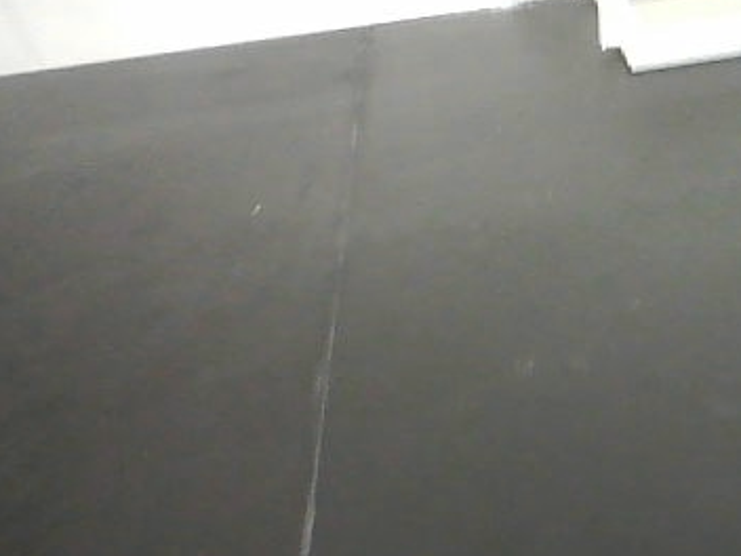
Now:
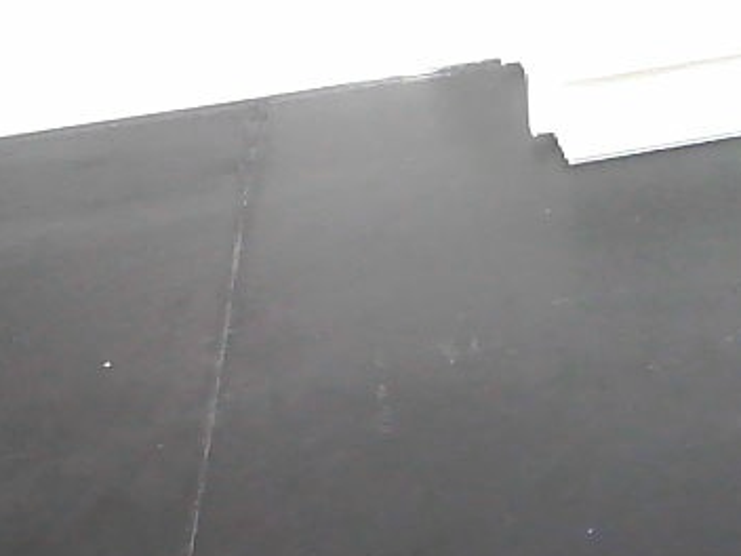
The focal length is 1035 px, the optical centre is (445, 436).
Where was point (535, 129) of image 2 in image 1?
[604, 44]
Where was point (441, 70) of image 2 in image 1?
[523, 3]
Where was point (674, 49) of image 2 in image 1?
out of view
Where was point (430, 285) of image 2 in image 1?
[514, 156]
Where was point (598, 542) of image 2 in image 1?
[641, 311]
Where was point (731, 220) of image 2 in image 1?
out of view
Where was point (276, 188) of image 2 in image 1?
[385, 91]
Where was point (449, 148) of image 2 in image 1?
[531, 61]
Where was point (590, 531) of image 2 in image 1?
[635, 305]
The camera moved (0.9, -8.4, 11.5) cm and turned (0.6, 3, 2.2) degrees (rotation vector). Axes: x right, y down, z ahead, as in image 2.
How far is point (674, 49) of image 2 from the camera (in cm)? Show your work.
Match in image 1: out of view, so can't triangulate
Depth ≈ 51.1 cm
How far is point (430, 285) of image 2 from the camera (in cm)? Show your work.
Match in image 1: (514, 156)
Lens distortion: small
Corrected for the turn = (514, 156) rotated by (-0.6, -3, -2.2) degrees = (449, 167)
Parallax in y = 167 − 285 = -118 px
Pixels from centre = 167 − 436 = -269 px
Depth = (focal length × move down − pixels from centre × move ahead) / parallax = (1035 × (-8.4) − (-269) × 11.5) / (-118) = (-8694 − (-3093.5)) / (-118) = -5600.5 / (-118) = 47.5 cm
